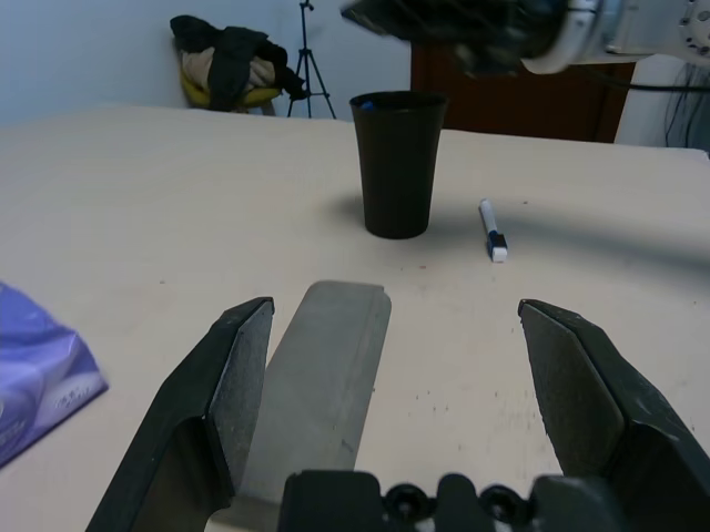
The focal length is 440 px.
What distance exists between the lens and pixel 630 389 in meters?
0.08

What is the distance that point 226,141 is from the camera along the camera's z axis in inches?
27.67

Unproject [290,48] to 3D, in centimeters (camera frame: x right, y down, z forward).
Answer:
(-34.4, -113.9, 222.3)

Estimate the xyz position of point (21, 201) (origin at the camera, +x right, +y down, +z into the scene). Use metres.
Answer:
(-0.403, -0.082, 0.517)

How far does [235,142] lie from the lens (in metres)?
0.69

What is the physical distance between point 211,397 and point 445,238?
337mm

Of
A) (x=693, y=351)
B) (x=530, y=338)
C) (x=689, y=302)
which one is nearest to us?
(x=530, y=338)

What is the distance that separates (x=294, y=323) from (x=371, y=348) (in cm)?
4.8

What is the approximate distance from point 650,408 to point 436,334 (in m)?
0.21

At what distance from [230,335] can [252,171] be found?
1.667 feet

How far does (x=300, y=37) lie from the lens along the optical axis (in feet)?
7.47

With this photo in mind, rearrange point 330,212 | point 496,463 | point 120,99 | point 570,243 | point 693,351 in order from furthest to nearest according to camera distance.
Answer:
point 120,99, point 330,212, point 570,243, point 693,351, point 496,463

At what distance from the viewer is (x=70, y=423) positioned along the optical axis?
23.3cm

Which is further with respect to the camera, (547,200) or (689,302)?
(547,200)

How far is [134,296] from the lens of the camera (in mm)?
335

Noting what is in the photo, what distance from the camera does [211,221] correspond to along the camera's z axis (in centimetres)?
44.7

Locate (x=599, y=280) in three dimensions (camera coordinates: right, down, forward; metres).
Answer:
(0.183, 0.009, 0.327)

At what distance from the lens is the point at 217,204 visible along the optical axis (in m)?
0.48

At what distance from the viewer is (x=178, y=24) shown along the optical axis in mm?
1547

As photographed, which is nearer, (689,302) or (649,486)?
(649,486)

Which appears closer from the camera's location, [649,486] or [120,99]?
[649,486]

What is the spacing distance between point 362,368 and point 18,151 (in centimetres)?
78.1

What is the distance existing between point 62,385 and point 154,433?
0.20 meters
